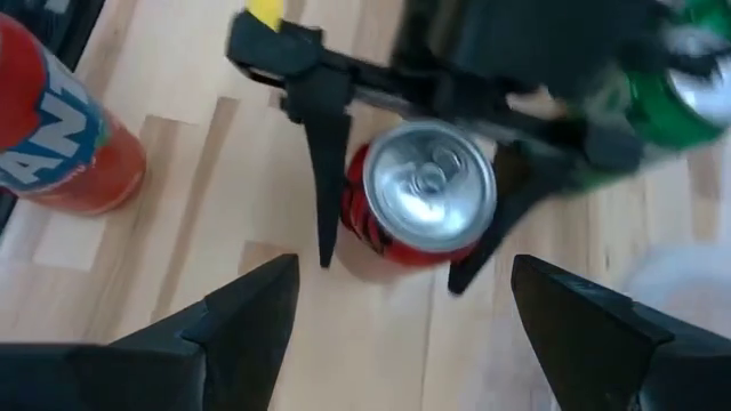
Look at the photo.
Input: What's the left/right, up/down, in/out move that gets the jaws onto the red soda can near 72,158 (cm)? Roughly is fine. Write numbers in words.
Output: left by fifteen centimetres, up by two centimetres and forward by seven centimetres
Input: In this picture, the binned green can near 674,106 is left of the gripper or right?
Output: right
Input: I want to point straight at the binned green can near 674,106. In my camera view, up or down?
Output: up
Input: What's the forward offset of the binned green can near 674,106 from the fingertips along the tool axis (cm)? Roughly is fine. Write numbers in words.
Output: nine centimetres
